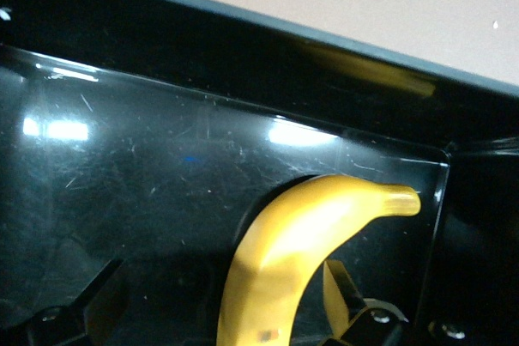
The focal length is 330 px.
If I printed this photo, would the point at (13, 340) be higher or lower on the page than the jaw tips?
lower
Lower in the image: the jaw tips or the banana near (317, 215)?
the jaw tips
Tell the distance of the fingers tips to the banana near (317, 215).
0.056m
